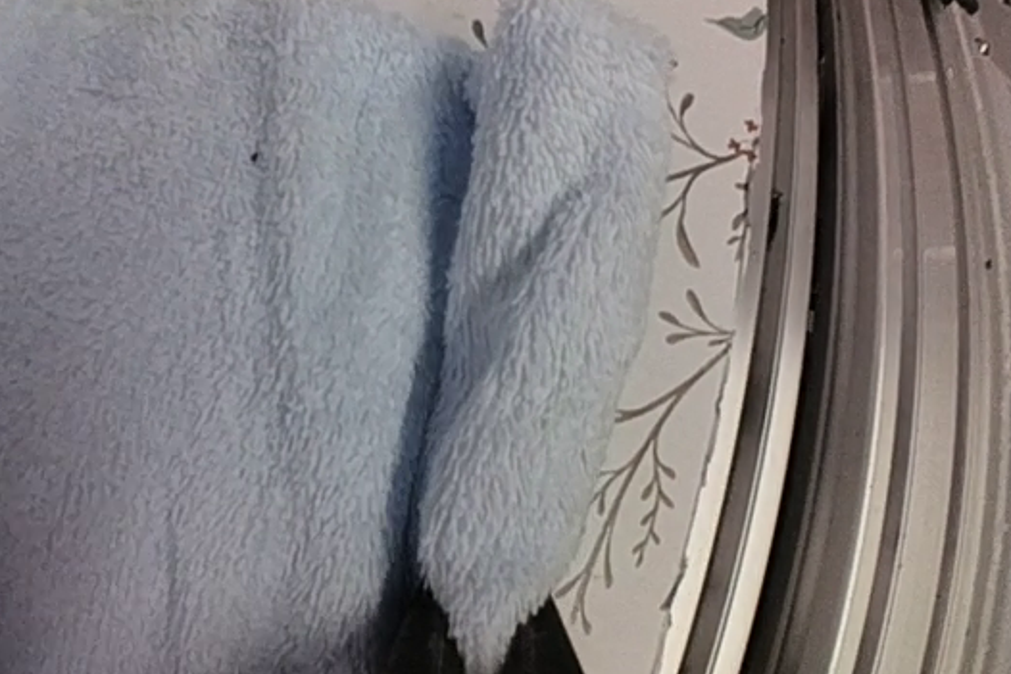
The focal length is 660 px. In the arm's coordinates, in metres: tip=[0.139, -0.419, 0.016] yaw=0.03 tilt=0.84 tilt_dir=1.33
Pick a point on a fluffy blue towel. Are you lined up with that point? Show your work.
Fluffy blue towel: pixel (262, 275)
Going straight down, the gripper lands at: (482, 608)
Offset right in the picture ≈ -0.036 m
Offset up in the picture ≈ 0.051 m
Picture right, in the arm's axes = (cos(yaw), sin(yaw)) = (cos(0.03), sin(0.03)) = (1.000, 0.030)
Picture up, in the arm's axes = (-sin(yaw), cos(yaw)) = (-0.030, 1.000)
Move = offset right × picture right + offset up × picture up = -0.036 × (1.000, 0.030) + 0.051 × (-0.030, 1.000) = (-0.038, 0.050) m
New position = tip + move = (0.139, -0.419) + (-0.038, 0.050) = (0.101, -0.369) m
Distance to move = √((-0.038)² + 0.050²) = 0.063 m
Lined up (within 0.02 m)? 0.063 ≥ 0.02, so no
